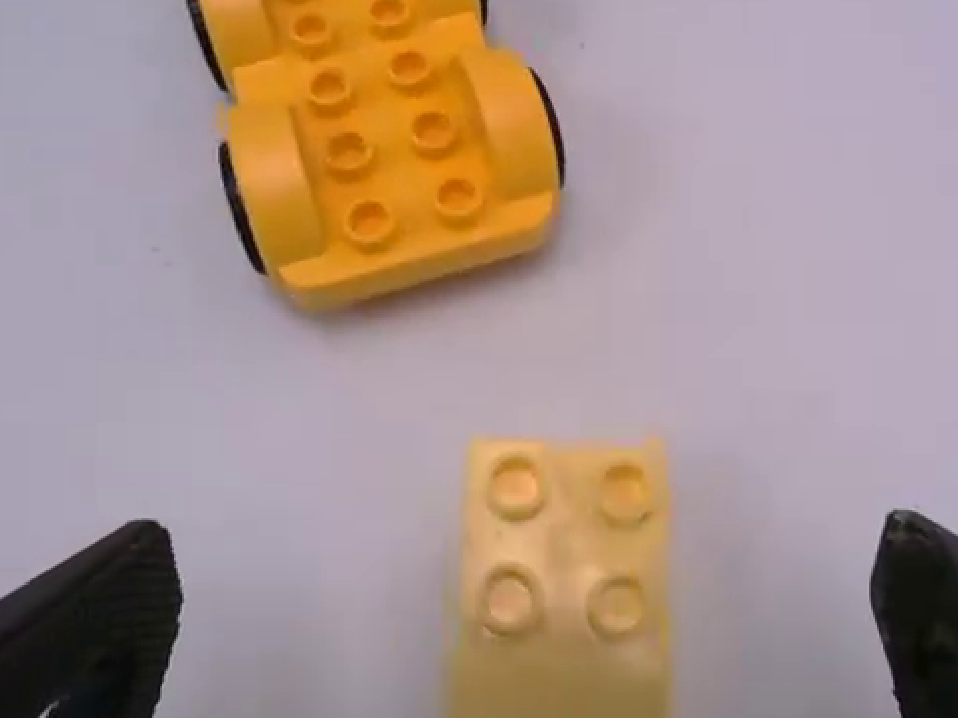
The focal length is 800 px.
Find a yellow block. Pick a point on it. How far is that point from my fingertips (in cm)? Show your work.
Where the fingertips would meet: pixel (523, 561), depth: about 9.5 cm
Yellow block: pixel (562, 668), depth: about 10.8 cm
Ahead = object depth - fingertip depth = 10.8 - 9.5 = 1.3 cm
Right of the fingertips: about 0.5 cm
Down from the fingertips: about 2.0 cm
Distance = sqrt(ahead^2 + right^2 + down^2) = sqrt(1.3^2 + 0.5^2 + 2.0^2) = 2.4 cm
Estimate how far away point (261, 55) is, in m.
0.158
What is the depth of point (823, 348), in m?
0.156
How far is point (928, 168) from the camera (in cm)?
17.8
